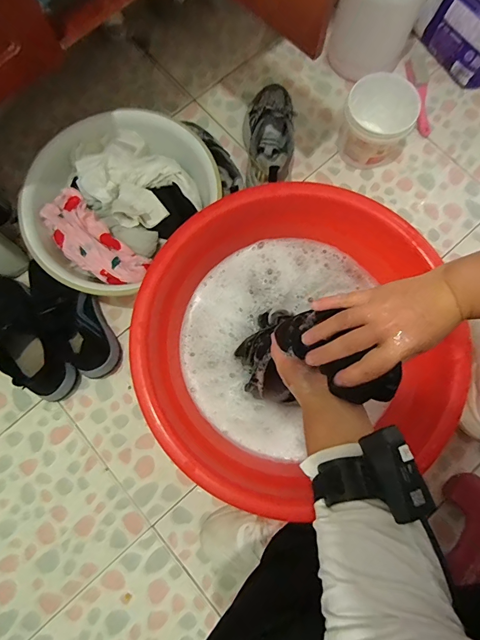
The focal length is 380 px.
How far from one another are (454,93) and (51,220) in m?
0.826

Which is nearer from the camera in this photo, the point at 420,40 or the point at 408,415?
the point at 408,415

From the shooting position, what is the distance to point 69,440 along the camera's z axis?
664 millimetres

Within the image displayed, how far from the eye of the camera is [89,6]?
0.477 metres

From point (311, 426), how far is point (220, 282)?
0.327 meters

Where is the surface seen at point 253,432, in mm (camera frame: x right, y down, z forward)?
(21, 179, 603)

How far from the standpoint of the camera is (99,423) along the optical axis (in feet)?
2.206

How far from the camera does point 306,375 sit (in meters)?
0.415

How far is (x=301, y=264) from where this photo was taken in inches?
25.36

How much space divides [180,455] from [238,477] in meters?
0.086

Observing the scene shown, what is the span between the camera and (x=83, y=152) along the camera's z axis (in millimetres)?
649

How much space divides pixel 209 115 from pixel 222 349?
492mm

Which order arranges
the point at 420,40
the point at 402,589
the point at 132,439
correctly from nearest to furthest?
1. the point at 402,589
2. the point at 132,439
3. the point at 420,40

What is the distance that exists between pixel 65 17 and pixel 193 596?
0.861 m

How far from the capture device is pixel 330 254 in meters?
0.647

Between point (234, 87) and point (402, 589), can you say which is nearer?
point (402, 589)

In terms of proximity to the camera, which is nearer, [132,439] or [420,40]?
[132,439]

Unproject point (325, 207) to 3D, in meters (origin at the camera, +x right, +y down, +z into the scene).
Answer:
(0.134, -0.176, 0.586)

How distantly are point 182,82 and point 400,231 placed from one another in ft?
1.831

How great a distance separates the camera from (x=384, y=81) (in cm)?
66.1

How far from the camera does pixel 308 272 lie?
0.642 meters

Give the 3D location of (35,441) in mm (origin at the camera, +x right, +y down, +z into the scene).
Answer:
(-362, 215, 664)

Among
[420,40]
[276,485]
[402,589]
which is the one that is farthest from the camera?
[420,40]
